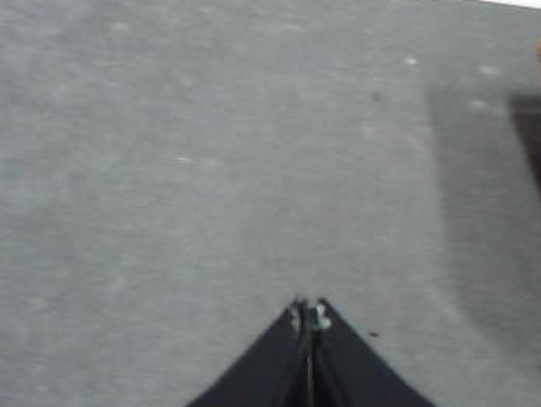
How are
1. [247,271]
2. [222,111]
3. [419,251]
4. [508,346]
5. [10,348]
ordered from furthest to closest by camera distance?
1. [222,111]
2. [419,251]
3. [247,271]
4. [508,346]
5. [10,348]

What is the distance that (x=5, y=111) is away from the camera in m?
0.435

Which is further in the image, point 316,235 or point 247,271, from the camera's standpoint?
point 316,235

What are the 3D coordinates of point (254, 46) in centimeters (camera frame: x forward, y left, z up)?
(56.5, 1.3, 12.6)

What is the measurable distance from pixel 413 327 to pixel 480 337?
0.098 feet

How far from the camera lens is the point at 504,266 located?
353 millimetres

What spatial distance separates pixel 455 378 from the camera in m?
0.291

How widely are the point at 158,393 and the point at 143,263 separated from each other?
0.076 meters

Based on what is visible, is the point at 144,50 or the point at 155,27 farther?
the point at 155,27

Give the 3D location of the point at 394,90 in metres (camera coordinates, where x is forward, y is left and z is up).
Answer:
(0.521, -0.092, 0.084)

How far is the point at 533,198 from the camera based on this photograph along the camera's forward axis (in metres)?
0.410

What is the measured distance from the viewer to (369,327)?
12.21 inches

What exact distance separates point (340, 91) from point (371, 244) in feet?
0.594

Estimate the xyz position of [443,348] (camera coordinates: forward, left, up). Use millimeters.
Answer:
(304, -74, -62)

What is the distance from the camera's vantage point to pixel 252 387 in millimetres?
96

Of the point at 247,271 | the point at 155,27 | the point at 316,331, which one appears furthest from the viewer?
the point at 155,27

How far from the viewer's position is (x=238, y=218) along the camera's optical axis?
368mm

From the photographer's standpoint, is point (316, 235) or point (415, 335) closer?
point (415, 335)

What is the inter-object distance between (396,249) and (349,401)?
272 millimetres

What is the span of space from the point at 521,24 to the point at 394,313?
467mm

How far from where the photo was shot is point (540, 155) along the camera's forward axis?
1.492ft

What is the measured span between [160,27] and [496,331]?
381 millimetres

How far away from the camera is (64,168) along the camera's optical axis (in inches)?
15.41
